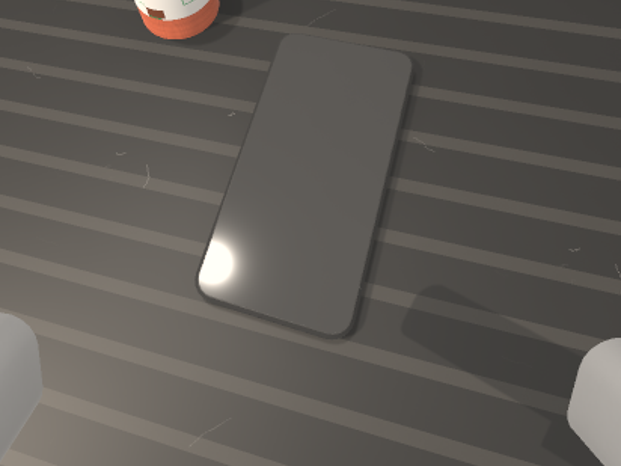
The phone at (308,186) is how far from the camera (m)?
Approximately 0.214 m

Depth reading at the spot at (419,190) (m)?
Approximately 0.224 m

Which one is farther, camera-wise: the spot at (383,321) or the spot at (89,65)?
The spot at (89,65)

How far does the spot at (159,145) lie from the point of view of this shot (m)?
Approximately 0.227 m

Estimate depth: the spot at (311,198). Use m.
Approximately 0.213 m

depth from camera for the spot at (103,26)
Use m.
Approximately 0.248 m

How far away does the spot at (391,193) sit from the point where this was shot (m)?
Approximately 0.223 m

